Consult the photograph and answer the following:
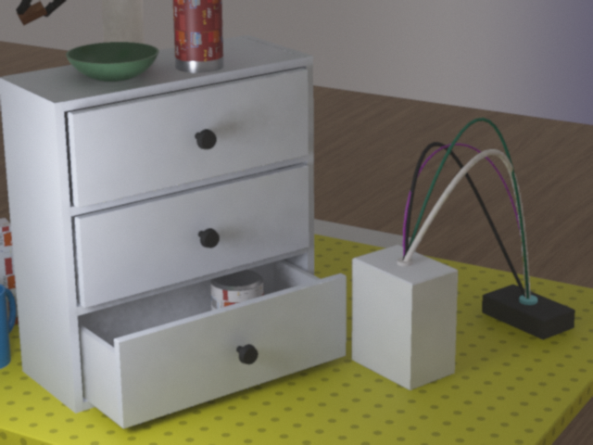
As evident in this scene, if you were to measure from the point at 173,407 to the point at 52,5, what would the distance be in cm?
124.3

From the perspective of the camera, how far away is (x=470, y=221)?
5332 mm

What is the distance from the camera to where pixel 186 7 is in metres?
1.916

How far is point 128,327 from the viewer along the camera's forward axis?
2046 mm

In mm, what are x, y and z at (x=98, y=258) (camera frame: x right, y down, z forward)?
(-256, 46, 1895)

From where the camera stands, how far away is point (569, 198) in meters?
5.550

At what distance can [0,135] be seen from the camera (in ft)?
20.951

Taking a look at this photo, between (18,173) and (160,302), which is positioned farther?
(160,302)

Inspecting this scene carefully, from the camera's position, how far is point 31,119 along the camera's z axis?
6.139 feet

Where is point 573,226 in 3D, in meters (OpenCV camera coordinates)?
(0.995, 0.015, 5.269)

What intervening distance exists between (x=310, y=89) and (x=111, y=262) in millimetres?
376

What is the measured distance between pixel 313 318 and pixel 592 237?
329.8cm

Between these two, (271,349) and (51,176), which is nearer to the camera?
(51,176)

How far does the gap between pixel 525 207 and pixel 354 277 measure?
3506 mm

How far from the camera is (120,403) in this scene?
1877 mm

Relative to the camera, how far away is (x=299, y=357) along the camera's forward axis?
6.668ft

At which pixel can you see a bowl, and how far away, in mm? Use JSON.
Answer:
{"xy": [112, 54], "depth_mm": 1971}
